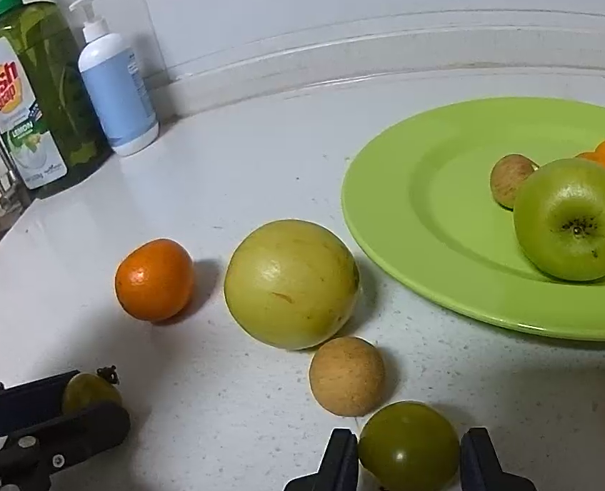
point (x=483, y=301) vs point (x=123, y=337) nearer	Point (x=483, y=301)
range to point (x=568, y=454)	11 cm
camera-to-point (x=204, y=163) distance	36 cm
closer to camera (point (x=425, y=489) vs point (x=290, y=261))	Point (x=425, y=489)
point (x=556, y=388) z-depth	13 cm
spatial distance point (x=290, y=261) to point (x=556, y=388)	10 cm
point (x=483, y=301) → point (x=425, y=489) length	7 cm
